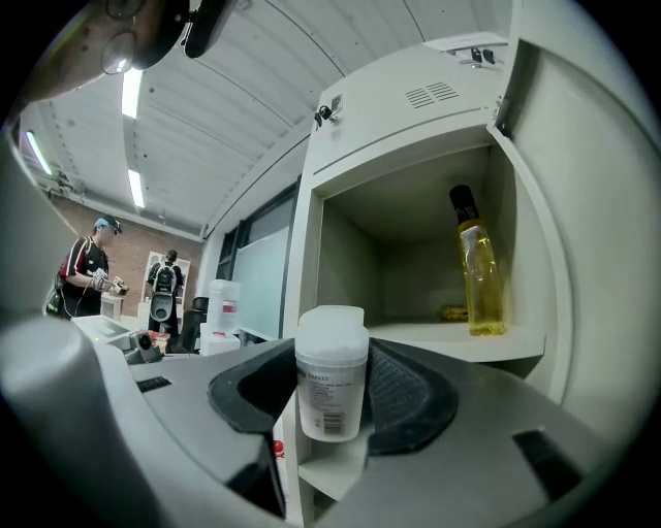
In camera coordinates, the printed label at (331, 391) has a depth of 0.07 m.
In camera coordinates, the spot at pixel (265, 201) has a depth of 2.21 m.
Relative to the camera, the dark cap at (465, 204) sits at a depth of 0.18 m.
